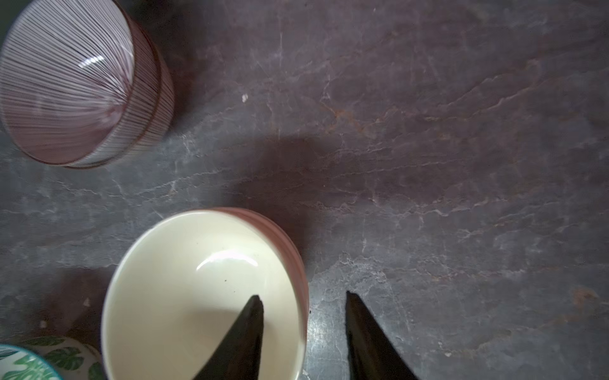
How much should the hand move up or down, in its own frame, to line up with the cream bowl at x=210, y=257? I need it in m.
Down by 0.031 meters

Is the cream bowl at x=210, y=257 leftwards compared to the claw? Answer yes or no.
Yes

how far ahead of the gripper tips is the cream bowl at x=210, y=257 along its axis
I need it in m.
0.060 meters

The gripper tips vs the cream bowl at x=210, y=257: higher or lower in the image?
Lower

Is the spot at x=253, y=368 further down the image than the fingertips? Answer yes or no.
Yes

